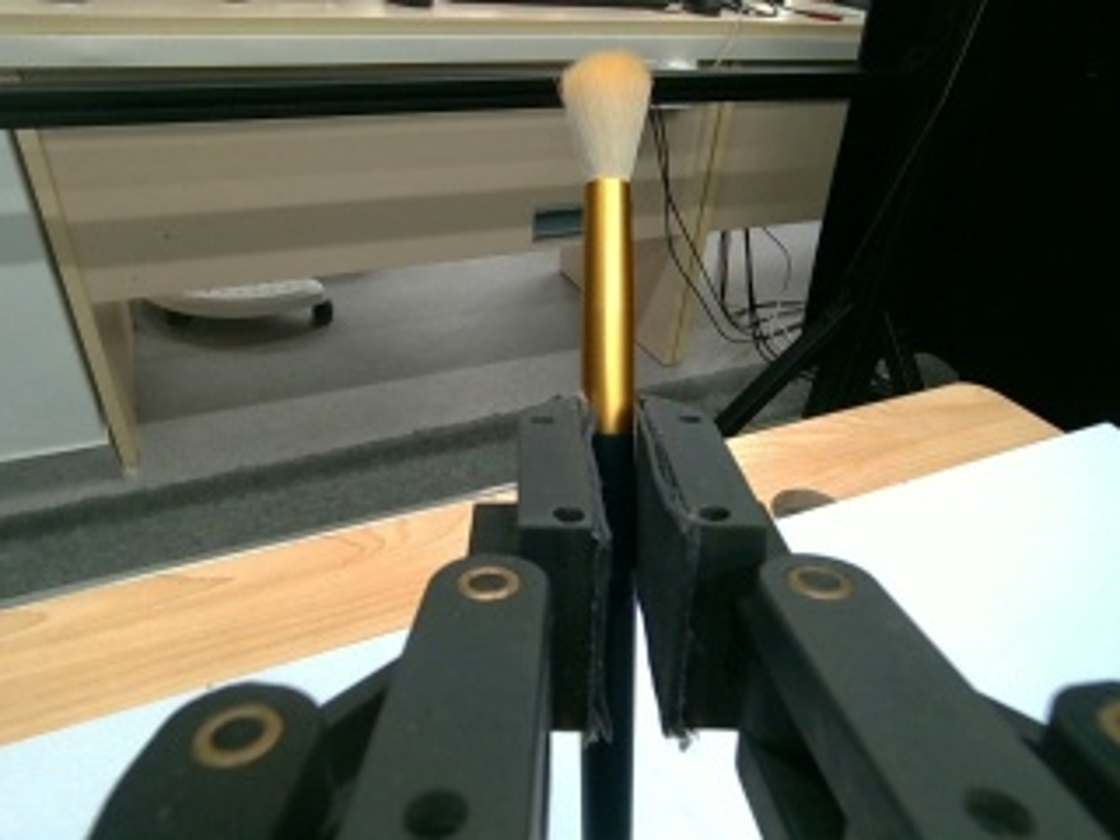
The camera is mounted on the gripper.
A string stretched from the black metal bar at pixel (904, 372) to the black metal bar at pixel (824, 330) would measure 17.3 centimeters.
